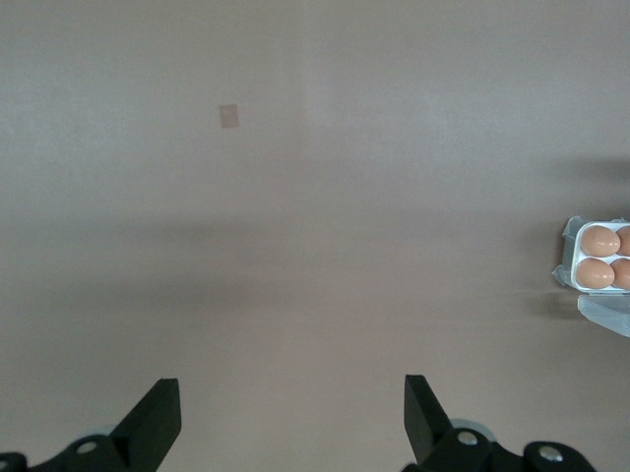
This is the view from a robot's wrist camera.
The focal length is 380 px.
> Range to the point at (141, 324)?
About 56 centimeters
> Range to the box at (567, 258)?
About 54 centimeters
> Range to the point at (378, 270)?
About 55 centimeters
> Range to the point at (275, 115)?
About 51 centimeters
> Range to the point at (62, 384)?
About 58 centimeters
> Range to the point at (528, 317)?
About 57 centimeters
